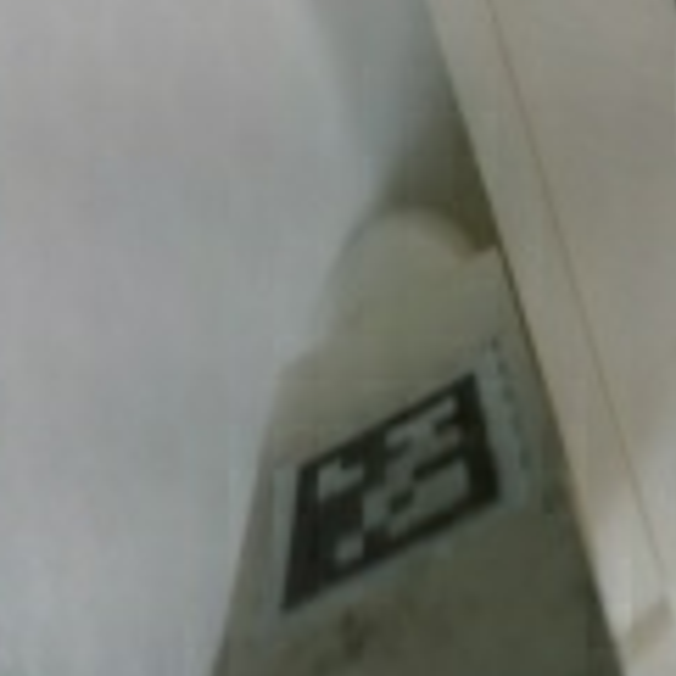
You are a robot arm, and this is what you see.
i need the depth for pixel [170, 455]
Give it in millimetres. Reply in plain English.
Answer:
Estimated at 148 mm.
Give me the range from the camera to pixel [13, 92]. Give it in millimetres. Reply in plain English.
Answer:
Roughly 139 mm.
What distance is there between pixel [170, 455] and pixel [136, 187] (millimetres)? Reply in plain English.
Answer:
Looks like 26 mm.
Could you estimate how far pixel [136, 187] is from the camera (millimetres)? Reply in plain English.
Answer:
141 mm or so.
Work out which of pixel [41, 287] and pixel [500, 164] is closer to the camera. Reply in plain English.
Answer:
It looks like pixel [500, 164] is nearer.
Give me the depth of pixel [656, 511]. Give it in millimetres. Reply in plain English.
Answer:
Estimated at 122 mm.
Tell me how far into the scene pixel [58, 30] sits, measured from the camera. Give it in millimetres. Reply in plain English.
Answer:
It's 137 mm away.
